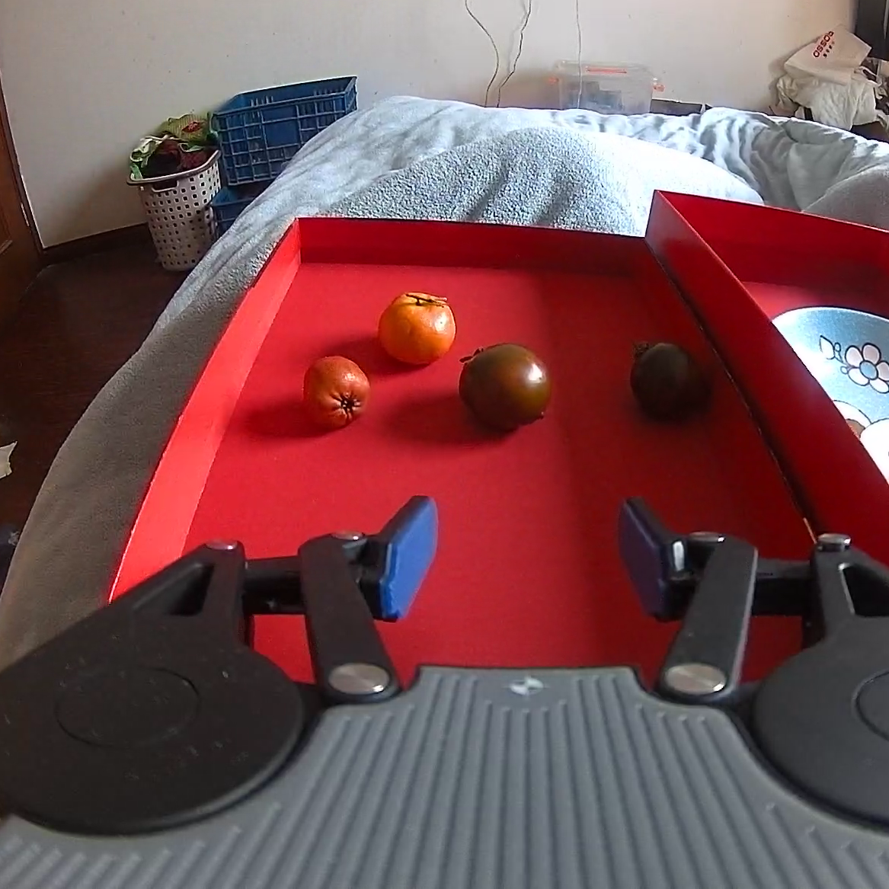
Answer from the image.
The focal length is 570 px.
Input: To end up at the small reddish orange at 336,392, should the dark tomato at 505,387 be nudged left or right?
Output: Left
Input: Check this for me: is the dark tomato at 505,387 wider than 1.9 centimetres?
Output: Yes
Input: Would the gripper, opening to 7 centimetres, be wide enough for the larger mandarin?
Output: Yes
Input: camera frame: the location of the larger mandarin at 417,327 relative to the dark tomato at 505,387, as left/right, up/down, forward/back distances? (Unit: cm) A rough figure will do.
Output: Left 4 centimetres; up 3 centimetres; forward 3 centimetres
